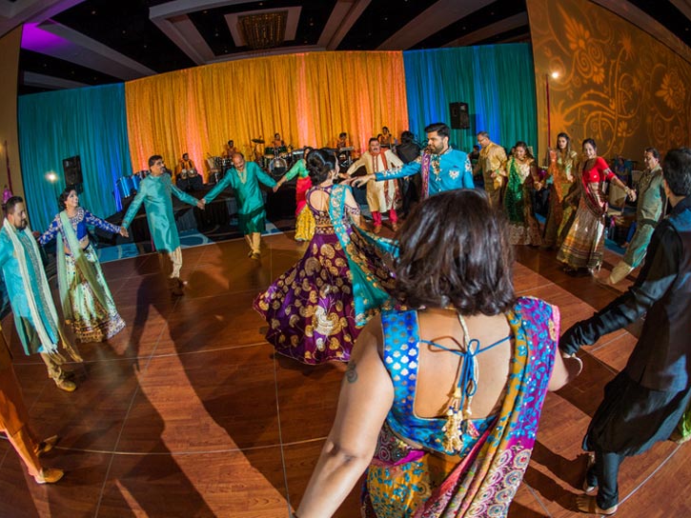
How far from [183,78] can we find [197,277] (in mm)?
8020

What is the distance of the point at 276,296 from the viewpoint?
12.4 ft

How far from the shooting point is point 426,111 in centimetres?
1254

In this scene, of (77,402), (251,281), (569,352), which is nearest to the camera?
(569,352)

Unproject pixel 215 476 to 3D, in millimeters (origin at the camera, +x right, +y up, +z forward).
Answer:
(-706, -1188, 2647)

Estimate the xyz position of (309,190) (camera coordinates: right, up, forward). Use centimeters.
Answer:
(-27, 51, 365)

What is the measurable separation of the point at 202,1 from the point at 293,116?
6.11m

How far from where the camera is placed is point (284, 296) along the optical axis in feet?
12.3

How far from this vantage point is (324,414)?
3043 mm

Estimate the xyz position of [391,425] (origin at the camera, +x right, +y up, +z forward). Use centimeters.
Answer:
(10, -38, 110)

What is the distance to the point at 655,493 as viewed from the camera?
224 cm

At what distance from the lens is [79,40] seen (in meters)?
7.12

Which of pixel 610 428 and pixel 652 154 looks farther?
pixel 652 154

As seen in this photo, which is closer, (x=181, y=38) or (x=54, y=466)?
(x=54, y=466)

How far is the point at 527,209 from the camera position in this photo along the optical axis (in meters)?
6.07

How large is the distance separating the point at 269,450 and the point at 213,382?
0.97 meters

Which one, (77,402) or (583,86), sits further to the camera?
(583,86)

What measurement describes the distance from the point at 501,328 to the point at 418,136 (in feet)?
40.0

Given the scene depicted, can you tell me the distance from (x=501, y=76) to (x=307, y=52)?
475 cm

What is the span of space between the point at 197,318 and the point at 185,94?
9.13 m

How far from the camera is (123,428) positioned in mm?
3178

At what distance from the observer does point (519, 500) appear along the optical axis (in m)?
2.26

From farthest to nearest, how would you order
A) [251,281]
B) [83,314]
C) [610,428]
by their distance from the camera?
[251,281]
[83,314]
[610,428]
